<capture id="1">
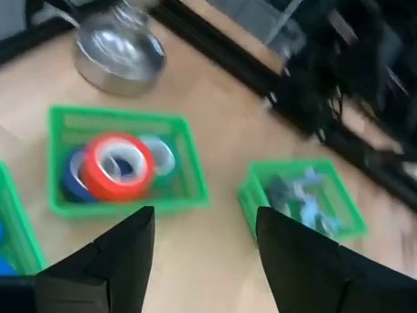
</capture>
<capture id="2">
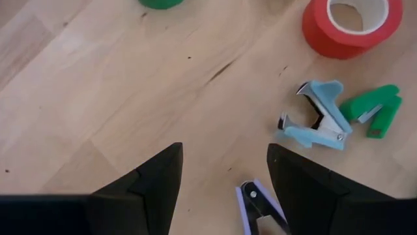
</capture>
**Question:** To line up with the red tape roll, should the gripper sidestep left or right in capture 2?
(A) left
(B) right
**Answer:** B

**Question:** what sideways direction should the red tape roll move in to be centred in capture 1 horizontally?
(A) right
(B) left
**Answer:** A

